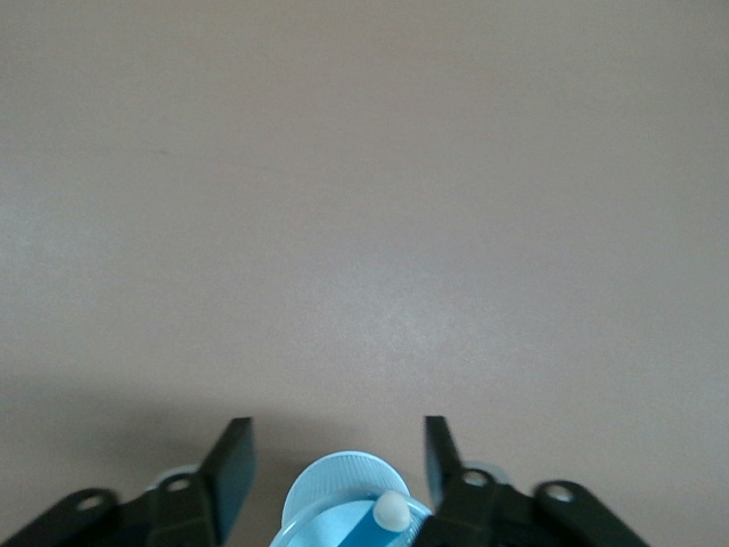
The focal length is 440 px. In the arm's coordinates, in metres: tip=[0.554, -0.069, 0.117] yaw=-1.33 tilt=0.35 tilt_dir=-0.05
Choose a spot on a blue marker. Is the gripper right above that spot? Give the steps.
Blue marker: at (374, 529)
Spot straight below the gripper: (329, 411)
Error right in the image ≈ 0.013 m
Error up in the image ≈ -0.032 m
Image right, in the arm's axes = (cos(yaw), sin(yaw)) = (cos(-1.33), sin(-1.33)) = (0.238, -0.971)
Image up, in the arm's axes = (-sin(yaw), cos(yaw)) = (0.971, 0.238)
Move = error right × image right + error up × image up = 0.013 × (0.238, -0.971) + (-0.032) × (0.971, 0.238) = (-0.028, -0.020) m
New position = tip + move = (0.554, -0.069) + (-0.028, -0.020) = (0.526, -0.089) m
Length of the move = √((-0.028)² + (-0.020)²) = 0.034 m
Lined up (within 0.02 m)? 0.034 ≥ 0.02, so no
